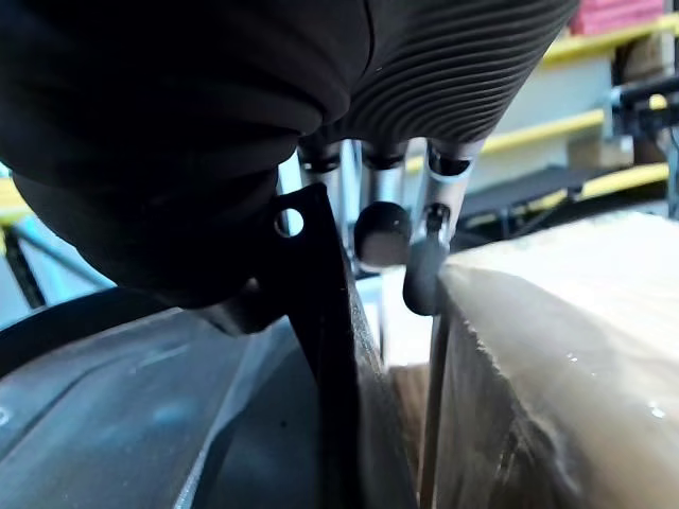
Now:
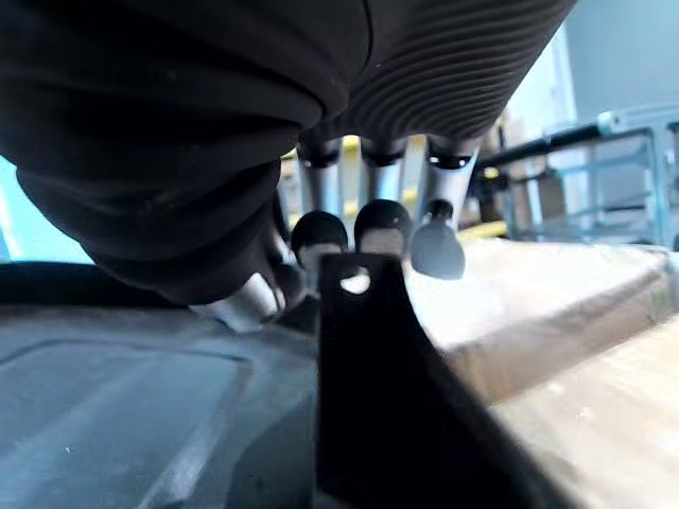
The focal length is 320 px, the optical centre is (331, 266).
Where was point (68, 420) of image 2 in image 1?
[251, 344]
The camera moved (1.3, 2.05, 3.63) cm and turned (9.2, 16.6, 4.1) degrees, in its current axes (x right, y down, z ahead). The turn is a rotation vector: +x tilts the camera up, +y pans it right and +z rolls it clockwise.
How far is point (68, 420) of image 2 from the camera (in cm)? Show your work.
In image 1: (251, 344)
Lens distortion: small
Corrected for the turn = (251, 344) rotated by (-9.2, -16.6, -4.1) degrees = (142, 426)
Shift in x = 142 - 68 = 74 px
Pixels from centre = 142 - 331 = -189 px
Depth = (focal length * move right - pixels from centre * move ahead) / shift = (320 * 1.3 - (-189) * 3.63) / 74 = (416 - (-686.07)) / 74 = 1102.07 / 74 = 14.9 cm
